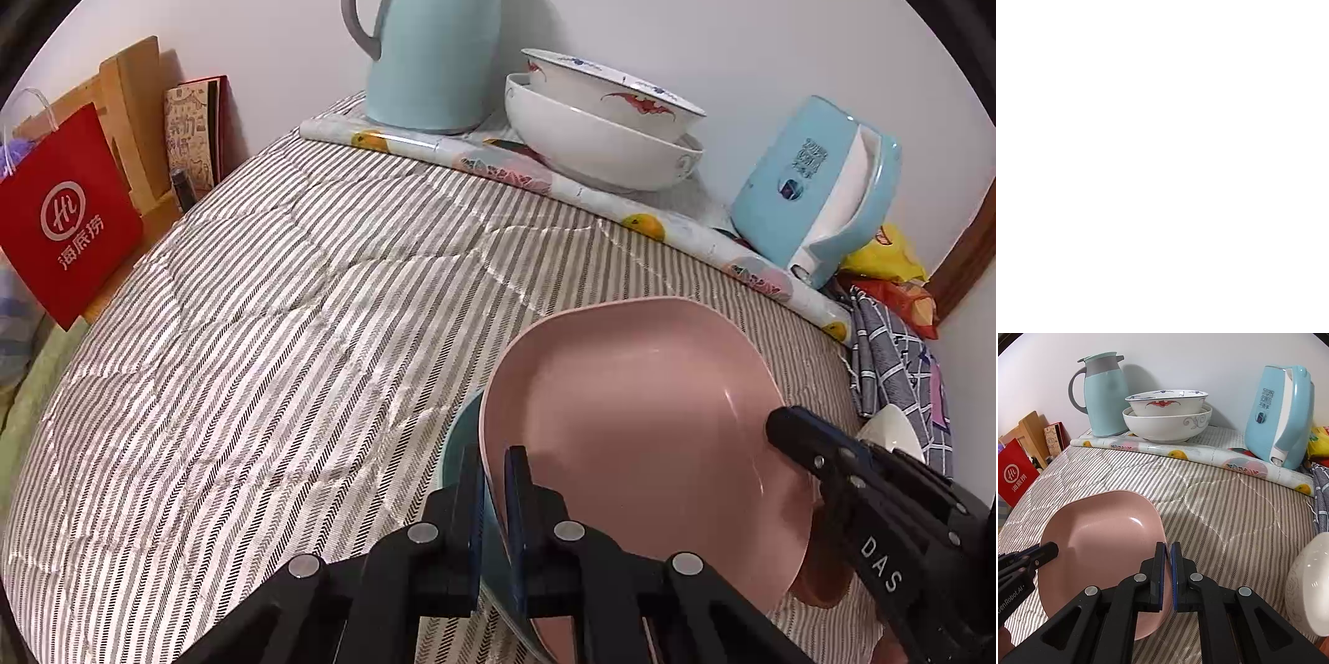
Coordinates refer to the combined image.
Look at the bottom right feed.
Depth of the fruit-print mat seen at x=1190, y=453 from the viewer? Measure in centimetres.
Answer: 26.7 cm or so.
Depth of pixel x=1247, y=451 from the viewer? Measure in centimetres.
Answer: 29.4 cm or so.
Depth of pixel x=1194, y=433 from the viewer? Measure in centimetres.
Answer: 27.9 cm or so.
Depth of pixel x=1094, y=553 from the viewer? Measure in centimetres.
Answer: 15.4 cm or so.
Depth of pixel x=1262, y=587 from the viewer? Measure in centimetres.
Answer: 13.5 cm or so.
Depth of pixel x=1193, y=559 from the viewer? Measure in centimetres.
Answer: 17.1 cm or so.
